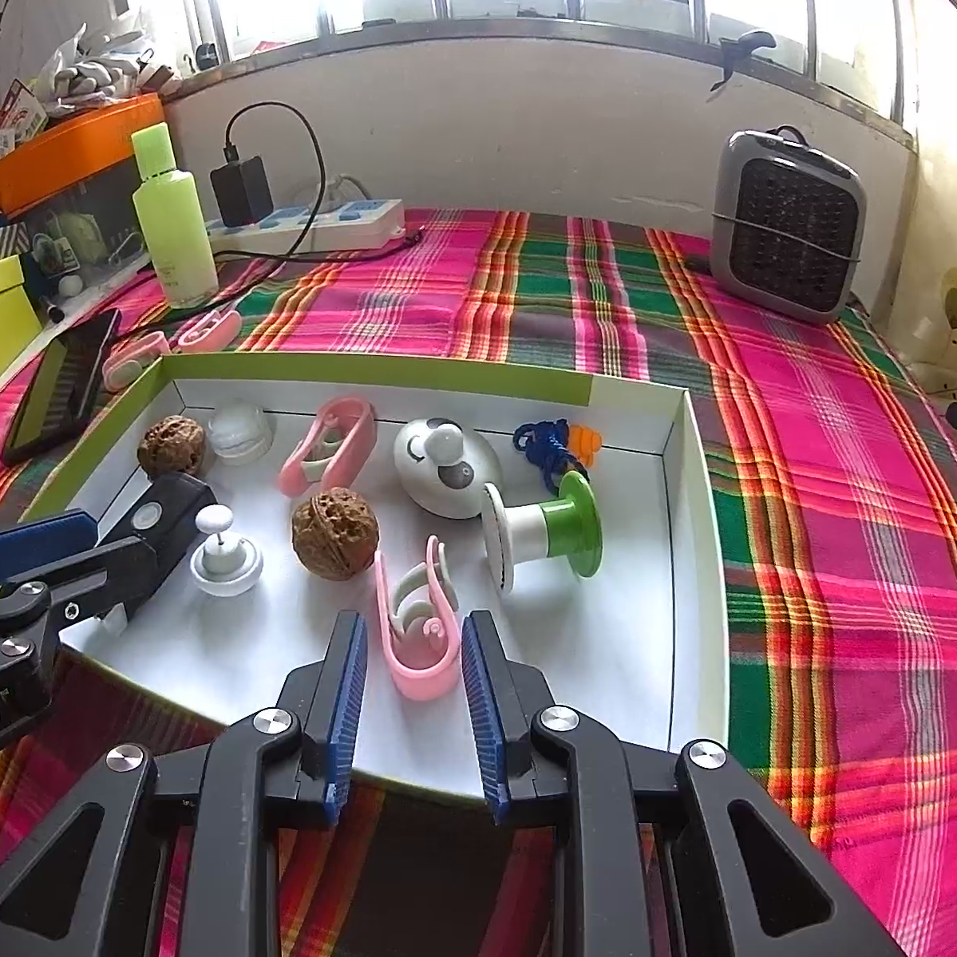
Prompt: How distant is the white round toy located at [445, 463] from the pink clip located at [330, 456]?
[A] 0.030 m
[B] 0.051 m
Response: [B]

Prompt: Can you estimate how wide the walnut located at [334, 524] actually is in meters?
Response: 0.028 m

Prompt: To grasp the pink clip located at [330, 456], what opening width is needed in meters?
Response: 0.025 m

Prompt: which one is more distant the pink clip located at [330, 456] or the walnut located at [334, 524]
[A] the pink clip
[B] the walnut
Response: [A]

